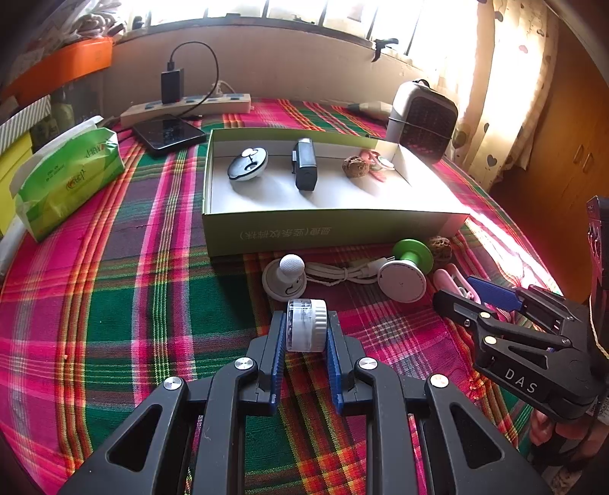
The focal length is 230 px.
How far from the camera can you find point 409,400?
6.2 cm

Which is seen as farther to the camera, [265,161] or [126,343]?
[265,161]

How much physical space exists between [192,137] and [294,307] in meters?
0.259

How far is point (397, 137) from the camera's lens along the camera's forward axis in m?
0.310

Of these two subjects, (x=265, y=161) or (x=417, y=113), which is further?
(x=417, y=113)

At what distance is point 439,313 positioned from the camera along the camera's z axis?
150mm

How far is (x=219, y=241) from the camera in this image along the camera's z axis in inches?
5.33

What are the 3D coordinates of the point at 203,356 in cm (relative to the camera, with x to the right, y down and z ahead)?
(-5.3, 5.0, 10.7)

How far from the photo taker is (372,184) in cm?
24.7

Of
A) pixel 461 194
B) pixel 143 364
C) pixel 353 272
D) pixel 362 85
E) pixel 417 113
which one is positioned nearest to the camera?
pixel 143 364

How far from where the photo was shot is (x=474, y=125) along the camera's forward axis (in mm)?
389

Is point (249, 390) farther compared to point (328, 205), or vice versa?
point (328, 205)

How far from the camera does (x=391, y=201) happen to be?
23.3 cm

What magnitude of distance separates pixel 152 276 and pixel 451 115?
0.436 metres

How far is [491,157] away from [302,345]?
101.5 centimetres

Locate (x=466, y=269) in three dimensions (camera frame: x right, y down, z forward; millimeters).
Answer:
(160, 10, 192)

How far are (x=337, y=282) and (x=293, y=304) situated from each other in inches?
1.93

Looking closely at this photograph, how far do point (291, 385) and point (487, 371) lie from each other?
0.332ft

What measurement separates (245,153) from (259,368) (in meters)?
0.196

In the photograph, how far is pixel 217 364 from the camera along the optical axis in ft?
0.346

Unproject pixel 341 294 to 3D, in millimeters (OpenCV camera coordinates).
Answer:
(24, 22, 148)

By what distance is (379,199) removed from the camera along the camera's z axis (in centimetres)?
22.9

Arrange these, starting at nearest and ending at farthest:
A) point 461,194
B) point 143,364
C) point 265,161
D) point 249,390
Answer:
point 249,390 < point 143,364 < point 265,161 < point 461,194
